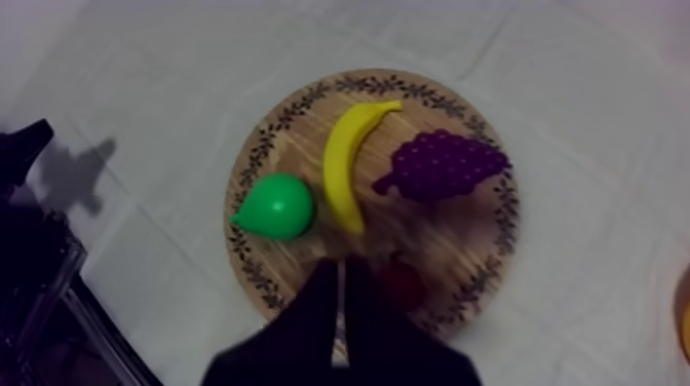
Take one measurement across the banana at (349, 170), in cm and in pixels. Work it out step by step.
Actual span ≈ 12.4 cm
Edges: (335, 218), (370, 103)
Span in pixels = √((370 − 335)² + (218 − 103)²) = 120 px
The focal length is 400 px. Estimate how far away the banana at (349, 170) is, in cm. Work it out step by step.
Depth = focal length × actual span ÷ span in pixels = 400 × 12.4 ÷ 120 = 41.3 cm
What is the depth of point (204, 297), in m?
0.409
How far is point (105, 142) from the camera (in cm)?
48.4
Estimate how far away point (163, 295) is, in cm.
41.7
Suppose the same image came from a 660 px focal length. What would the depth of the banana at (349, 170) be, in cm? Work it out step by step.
Depth = focal length × actual span ÷ span in pixels = 660 × 12.4 ÷ 120 = 68.2 cm
